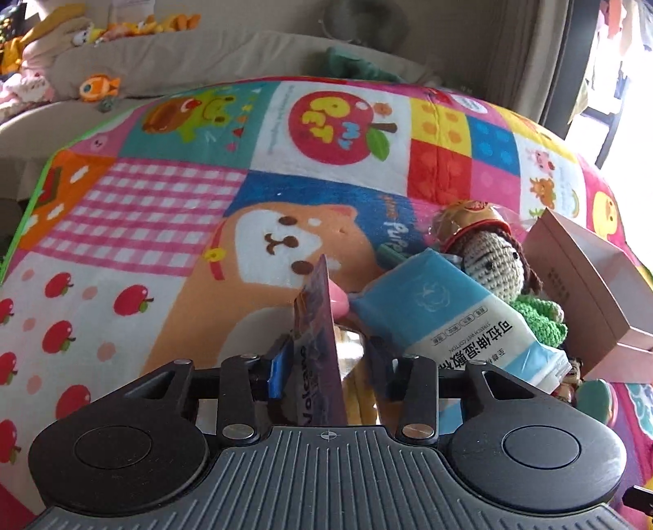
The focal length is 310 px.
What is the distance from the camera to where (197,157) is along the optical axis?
1.110 ft

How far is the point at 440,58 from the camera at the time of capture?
97.1 centimetres

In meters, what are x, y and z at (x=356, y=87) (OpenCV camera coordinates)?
(0.045, -0.279, 0.407)

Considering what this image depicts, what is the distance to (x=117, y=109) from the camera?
0.778 m

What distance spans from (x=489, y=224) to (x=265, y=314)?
0.164 metres

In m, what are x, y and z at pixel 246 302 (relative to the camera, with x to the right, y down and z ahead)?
(-0.052, 0.022, 0.192)

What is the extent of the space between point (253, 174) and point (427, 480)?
1.152 ft

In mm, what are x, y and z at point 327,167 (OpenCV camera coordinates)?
(0, -125, 362)

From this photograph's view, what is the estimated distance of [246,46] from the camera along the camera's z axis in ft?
2.760

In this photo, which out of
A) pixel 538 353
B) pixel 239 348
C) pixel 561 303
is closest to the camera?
pixel 538 353

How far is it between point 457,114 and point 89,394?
0.545m

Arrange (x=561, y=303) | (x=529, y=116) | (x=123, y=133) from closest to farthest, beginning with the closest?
(x=561, y=303) < (x=123, y=133) < (x=529, y=116)

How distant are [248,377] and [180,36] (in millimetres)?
1296

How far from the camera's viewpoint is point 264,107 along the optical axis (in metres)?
0.366

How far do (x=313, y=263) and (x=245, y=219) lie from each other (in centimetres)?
8.4

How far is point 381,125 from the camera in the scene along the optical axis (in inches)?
14.85

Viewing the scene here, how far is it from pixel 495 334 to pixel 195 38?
1.269 metres

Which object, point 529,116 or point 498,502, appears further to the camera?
point 529,116

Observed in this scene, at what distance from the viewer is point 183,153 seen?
13.25 inches

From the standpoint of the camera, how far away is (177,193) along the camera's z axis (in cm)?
29.9

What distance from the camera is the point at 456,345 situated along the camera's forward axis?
134 millimetres

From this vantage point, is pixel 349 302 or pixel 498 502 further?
pixel 349 302

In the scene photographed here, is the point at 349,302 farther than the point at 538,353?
Yes
